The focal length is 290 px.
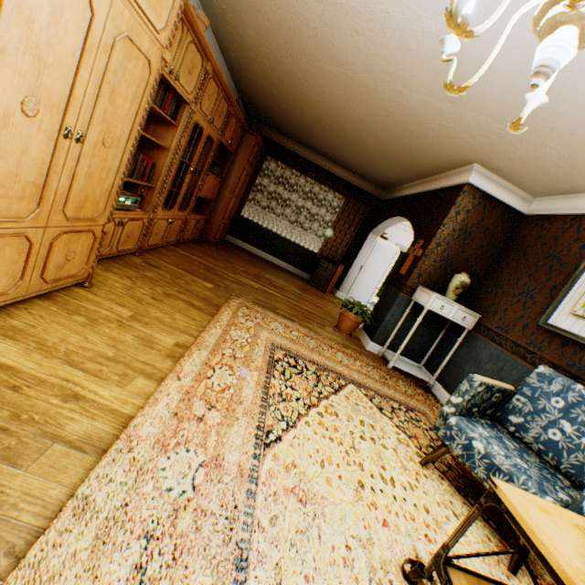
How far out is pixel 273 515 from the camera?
4.77ft

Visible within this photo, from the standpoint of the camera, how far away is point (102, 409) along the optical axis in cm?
157

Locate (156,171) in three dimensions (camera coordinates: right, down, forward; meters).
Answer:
(-1.70, -1.51, 3.66)

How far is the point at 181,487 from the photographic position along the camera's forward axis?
1351 millimetres

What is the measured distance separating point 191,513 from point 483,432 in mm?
2122

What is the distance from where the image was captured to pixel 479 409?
2.46m

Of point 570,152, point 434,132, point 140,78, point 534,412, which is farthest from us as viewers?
point 434,132

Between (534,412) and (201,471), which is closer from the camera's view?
(201,471)

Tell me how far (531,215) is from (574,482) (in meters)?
3.65

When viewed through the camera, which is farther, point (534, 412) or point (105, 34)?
point (534, 412)

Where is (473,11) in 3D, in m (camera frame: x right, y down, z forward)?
(1.28, -1.99, 2.07)

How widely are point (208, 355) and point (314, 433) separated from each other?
1.06m

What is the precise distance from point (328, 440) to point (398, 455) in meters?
0.69

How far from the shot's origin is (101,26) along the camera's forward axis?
161 cm

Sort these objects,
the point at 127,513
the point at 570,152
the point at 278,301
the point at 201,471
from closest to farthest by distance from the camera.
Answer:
the point at 127,513
the point at 201,471
the point at 570,152
the point at 278,301

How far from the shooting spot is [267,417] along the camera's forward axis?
2100 millimetres

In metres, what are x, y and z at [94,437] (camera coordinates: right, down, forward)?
(-0.96, 0.70, 1.42)

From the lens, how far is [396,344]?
498 cm

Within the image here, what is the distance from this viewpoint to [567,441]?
7.41 ft

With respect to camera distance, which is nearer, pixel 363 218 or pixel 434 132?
pixel 434 132

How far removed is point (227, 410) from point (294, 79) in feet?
15.5

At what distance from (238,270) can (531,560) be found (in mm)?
5249

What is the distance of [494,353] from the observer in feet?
12.6
